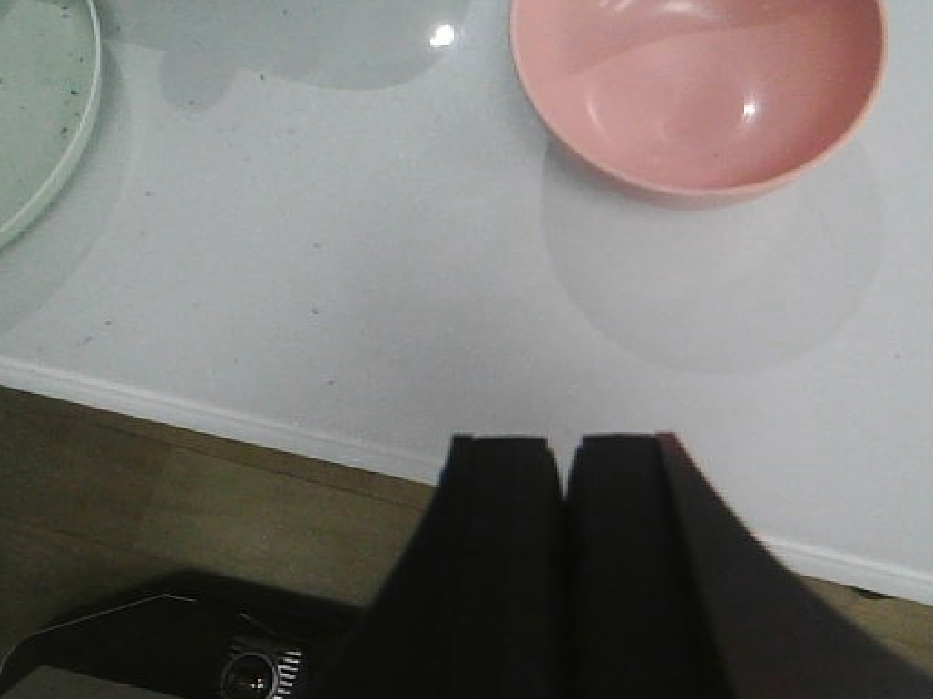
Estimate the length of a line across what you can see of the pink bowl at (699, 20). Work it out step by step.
Actual span ≈ 13.5 cm
Opposite edges: (512, 34), (884, 34)
Span in pixels = 884 - 512 = 372 px
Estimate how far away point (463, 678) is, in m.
0.070
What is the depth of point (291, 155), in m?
0.369
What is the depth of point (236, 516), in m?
1.112
